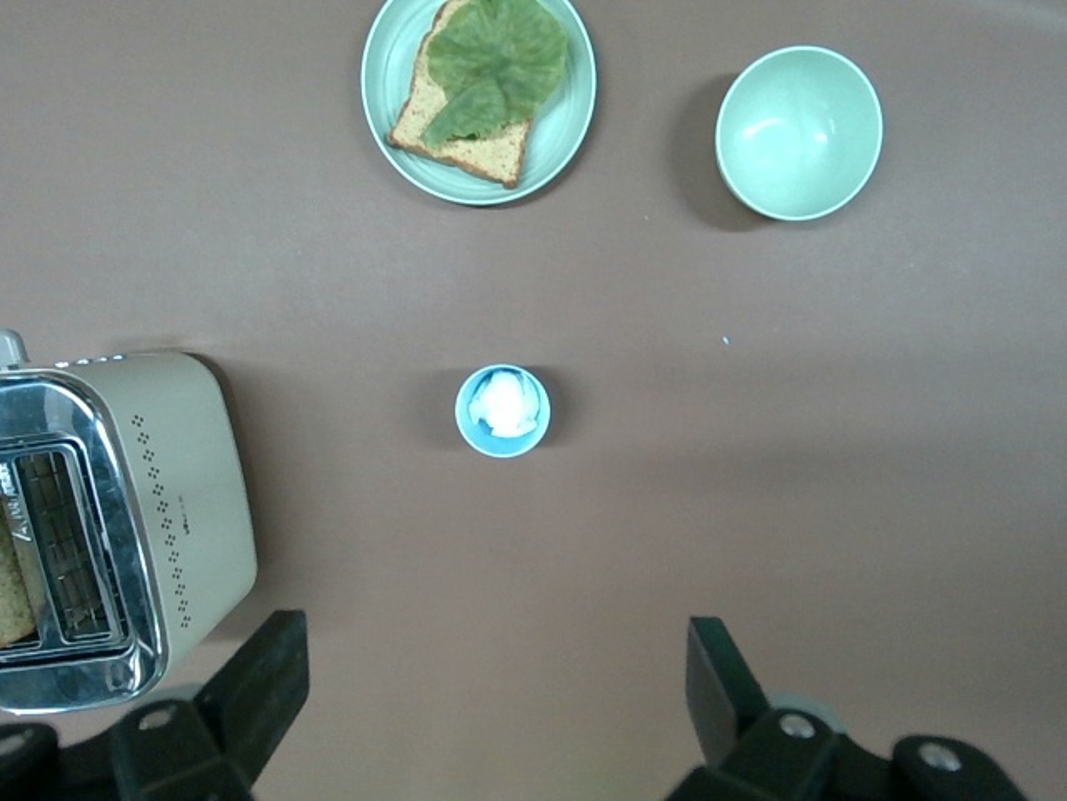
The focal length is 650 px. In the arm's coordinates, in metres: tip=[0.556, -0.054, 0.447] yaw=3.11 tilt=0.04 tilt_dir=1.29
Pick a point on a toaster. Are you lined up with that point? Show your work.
Toaster: pixel (127, 549)
Going straight down, the gripper lands at: (531, 420)
Gap right in the image ~ -0.287 m
Gap up in the image ~ -0.068 m
Image right, in the arm's axes = (cos(yaw), sin(yaw)) = (cos(3.11), sin(3.11)) = (-1.000, 0.032)
Image up, in the arm's axes = (-sin(yaw), cos(yaw)) = (-0.032, -1.000)
Move = gap right * image right + gap up * image up = -0.287 * (-1.000, 0.032) + (-0.068) * (-0.032, -1.000) = (0.289, 0.059) m
Goal = tip + move = (0.556, -0.054) + (0.289, 0.059) = (0.845, 0.005) m
Length of the move = sqrt(0.289**2 + 0.059**2) = 0.295 m
Lined up (within 0.02 m)? 0.295 >= 0.02, so no
